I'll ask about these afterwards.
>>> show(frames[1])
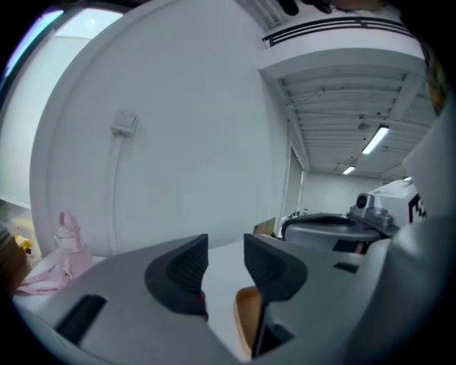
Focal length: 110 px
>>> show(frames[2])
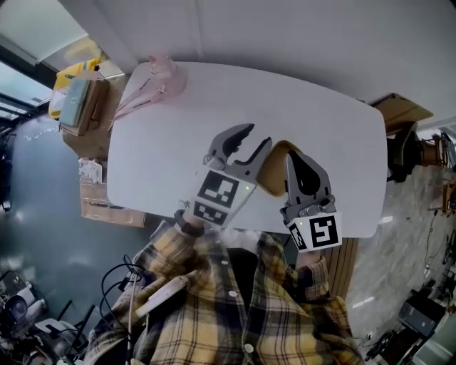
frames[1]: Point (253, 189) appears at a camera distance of 94 cm.
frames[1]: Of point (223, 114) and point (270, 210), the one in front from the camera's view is point (223, 114).
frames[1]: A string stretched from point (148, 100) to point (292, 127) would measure 243 cm.
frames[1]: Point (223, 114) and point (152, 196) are 61 cm apart.
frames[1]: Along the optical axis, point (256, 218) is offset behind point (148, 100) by 70 cm.
